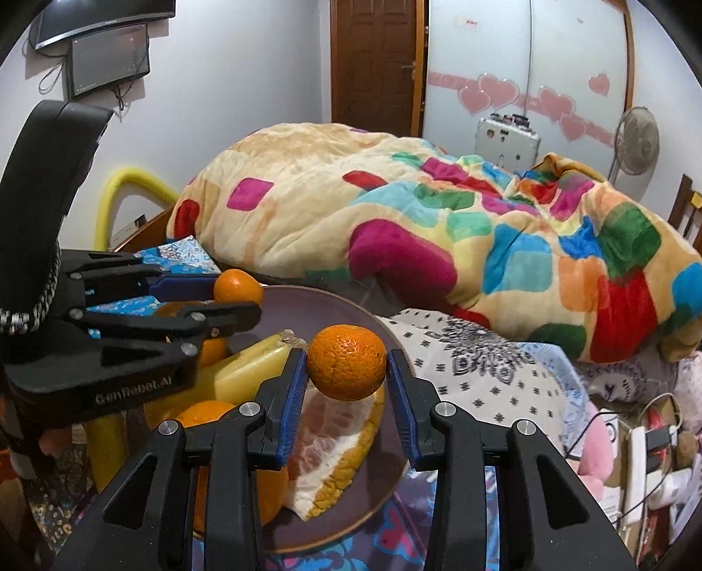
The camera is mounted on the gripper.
- What's the spatial distance between the surface at (x=137, y=216) and the surface at (x=467, y=395)? (Unit: cm) Tell me briefly.
- ~145.1 centimetres
- What's the spatial distance between the surface at (x=154, y=123) and the surface at (x=303, y=379)? (Unit: cm) Tell me briefly.
- ~146.0 centimetres
- What's the spatial distance between the surface at (x=391, y=203) and the surface at (x=146, y=157)? (Unit: cm) Tell me briefly.
- ~125.3 centimetres
- Estimate the camera's range to the surface at (x=154, y=123). (Unit: cm) Tell me briefly.
- Around 88.9 centimetres.
- Which one is farther, camera-wise: the surface at (x=137, y=216) or the surface at (x=467, y=395)? Answer in a sentence.
- The surface at (x=137, y=216) is more distant.
